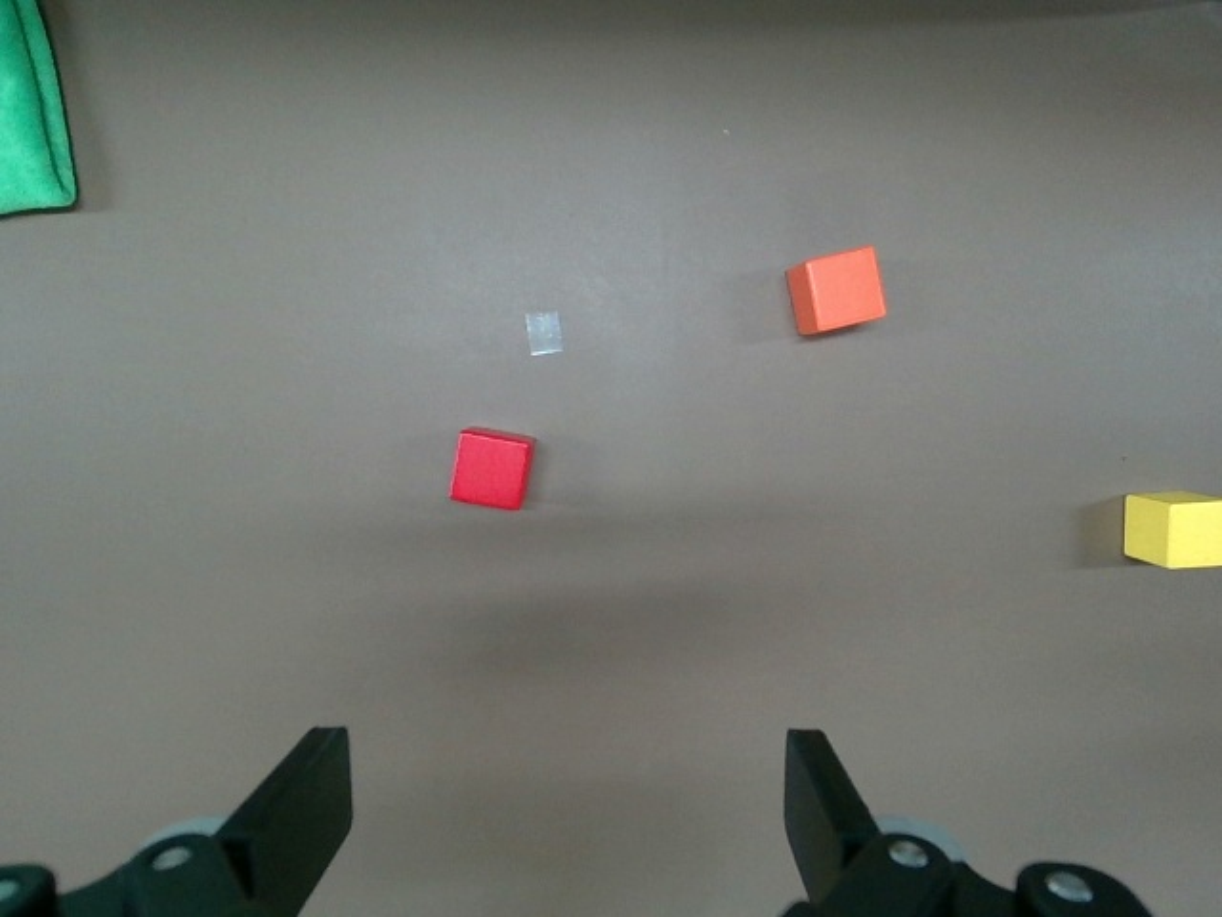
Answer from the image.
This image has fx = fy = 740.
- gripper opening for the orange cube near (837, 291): 63 mm
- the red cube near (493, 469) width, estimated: 55 mm
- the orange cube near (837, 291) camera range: 507 mm
